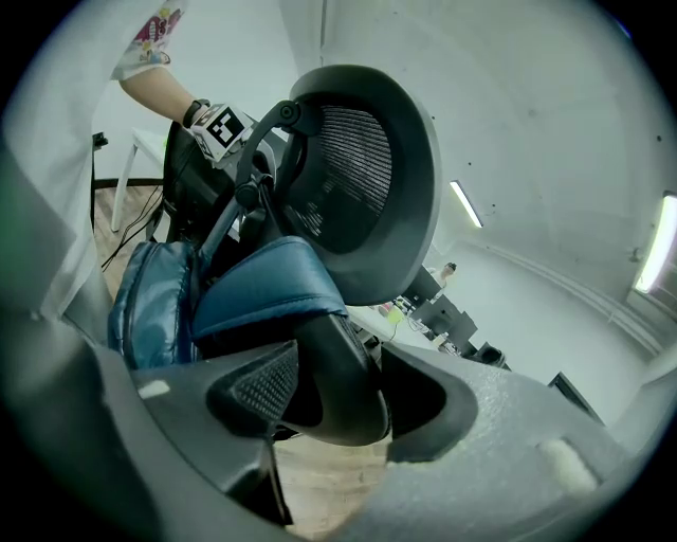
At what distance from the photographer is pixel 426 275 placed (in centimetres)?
153.9

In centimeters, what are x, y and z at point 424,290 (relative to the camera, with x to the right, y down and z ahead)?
(92.8, 27.5, 161.4)

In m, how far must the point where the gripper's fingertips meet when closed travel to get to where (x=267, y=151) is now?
0.371

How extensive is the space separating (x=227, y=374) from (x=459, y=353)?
260.5cm

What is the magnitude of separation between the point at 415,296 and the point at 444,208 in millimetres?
3053

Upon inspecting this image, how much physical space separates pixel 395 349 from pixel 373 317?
80.4 cm

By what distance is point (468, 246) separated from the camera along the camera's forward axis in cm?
330.6

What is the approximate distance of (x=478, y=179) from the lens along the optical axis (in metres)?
2.101

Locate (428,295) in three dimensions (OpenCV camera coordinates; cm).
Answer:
(101.8, 34.7, 166.8)

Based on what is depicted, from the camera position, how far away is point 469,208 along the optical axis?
2.261m

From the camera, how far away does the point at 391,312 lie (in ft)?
3.093

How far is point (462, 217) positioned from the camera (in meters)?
3.384

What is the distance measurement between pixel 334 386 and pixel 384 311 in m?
0.919

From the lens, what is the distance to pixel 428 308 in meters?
1.450

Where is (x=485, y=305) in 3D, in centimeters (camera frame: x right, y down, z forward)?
(269.3, 74.2, 231.6)

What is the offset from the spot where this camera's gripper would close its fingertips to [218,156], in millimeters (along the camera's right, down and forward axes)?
(-198, -238, 94)

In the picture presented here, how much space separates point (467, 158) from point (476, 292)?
98.24 inches

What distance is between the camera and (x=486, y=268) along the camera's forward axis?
2.652 m

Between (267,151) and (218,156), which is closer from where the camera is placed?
(218,156)

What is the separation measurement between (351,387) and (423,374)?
53 millimetres

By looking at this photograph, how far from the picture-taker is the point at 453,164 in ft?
7.605
